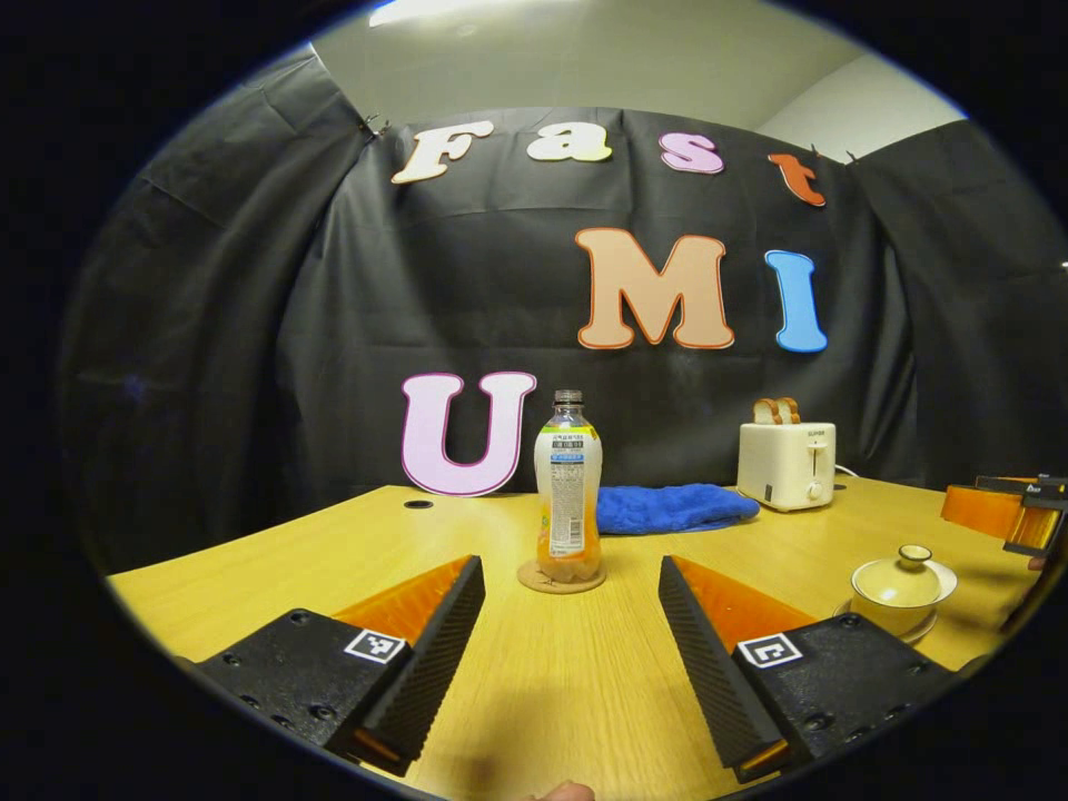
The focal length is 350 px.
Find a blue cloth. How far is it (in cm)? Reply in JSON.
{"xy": [694, 507], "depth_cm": 49.0}
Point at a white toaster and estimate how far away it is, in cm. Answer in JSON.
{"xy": [788, 452], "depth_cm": 48.0}
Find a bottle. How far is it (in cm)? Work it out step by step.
Location: (565, 446)
Endpoints: (537, 486), (597, 486)
Size in pixels = 597 - 537 = 60 px
Actual size: about 5.1 cm
Distance from the camera = focal length * actual size / size in pixels = 350 * 5.1 / 60 = 29.7 cm
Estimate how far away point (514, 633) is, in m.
0.211
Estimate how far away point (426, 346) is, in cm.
71.7
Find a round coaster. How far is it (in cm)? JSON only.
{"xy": [531, 576], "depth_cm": 31.2}
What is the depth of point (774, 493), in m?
0.494
